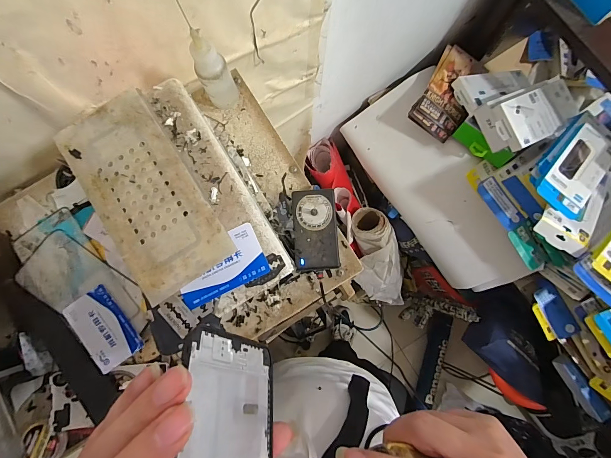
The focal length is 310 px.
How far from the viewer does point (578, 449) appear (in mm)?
1255

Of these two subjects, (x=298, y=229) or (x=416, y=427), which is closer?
(x=416, y=427)

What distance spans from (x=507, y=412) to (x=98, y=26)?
1782mm

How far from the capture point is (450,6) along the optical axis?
0.68 metres

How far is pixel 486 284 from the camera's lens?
822 mm

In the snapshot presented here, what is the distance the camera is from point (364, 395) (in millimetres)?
472

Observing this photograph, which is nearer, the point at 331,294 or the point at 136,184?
the point at 136,184

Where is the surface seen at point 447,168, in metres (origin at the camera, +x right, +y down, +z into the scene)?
(0.366, -0.156, 0.807)

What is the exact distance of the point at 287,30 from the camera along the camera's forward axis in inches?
18.90

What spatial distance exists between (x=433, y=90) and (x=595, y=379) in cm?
79.7

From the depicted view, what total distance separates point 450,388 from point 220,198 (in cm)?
140.2

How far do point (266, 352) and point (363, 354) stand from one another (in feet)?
4.19

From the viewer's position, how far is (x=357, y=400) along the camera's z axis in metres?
0.45

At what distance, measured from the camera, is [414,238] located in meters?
0.94

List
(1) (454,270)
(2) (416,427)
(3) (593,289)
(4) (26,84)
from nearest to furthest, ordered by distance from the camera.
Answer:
(2) (416,427), (4) (26,84), (3) (593,289), (1) (454,270)

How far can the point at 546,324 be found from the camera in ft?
2.42

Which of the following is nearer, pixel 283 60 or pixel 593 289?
pixel 283 60

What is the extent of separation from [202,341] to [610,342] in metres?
0.87

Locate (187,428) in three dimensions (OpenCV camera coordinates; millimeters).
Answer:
(-50, 84, 132)

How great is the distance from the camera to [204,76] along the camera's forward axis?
13.15 inches

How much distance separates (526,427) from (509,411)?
0.10 metres

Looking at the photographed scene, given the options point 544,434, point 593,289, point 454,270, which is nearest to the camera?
point 593,289

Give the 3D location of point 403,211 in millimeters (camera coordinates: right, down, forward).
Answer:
(276, -50, 884)
